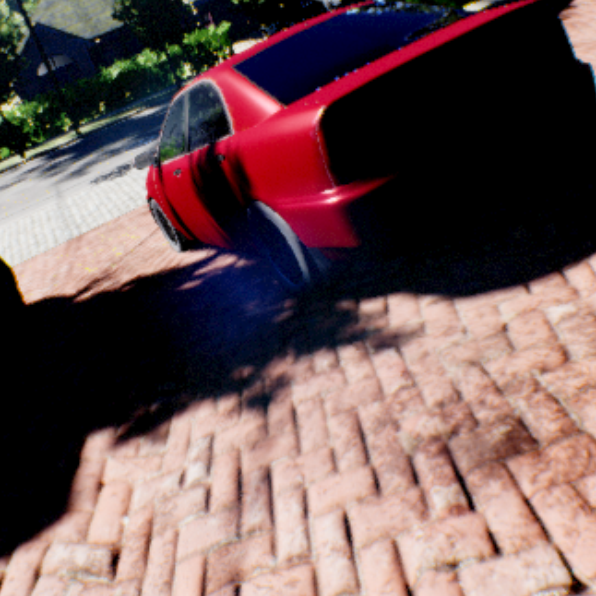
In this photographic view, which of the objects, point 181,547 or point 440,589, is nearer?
point 440,589

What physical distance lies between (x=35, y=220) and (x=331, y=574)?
41.0ft

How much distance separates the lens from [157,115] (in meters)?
20.2

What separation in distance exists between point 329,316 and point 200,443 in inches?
40.1

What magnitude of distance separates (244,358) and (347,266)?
2.55ft

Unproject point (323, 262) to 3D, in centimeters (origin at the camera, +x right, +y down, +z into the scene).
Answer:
(12, -22, 336)

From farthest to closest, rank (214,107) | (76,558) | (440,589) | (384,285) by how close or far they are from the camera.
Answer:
(214,107)
(384,285)
(76,558)
(440,589)

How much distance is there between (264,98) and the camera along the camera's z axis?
3277mm

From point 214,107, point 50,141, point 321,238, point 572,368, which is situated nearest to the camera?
point 572,368

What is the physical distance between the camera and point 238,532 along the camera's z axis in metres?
2.34

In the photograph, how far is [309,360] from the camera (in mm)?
3148

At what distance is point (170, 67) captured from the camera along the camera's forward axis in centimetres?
2273

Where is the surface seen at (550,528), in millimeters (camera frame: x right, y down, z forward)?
(657, 590, 1899)

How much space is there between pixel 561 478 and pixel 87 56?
35.1 meters

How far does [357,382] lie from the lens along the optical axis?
282 centimetres

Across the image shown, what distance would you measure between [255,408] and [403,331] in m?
0.80

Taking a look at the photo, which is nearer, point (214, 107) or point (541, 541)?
point (541, 541)

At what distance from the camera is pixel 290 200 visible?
10.5ft

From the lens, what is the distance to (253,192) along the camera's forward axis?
352 centimetres

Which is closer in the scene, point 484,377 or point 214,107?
point 484,377

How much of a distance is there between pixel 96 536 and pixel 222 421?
73cm

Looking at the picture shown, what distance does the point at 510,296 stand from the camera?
2.95 metres

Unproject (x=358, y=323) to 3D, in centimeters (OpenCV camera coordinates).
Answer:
(29, 10, 326)
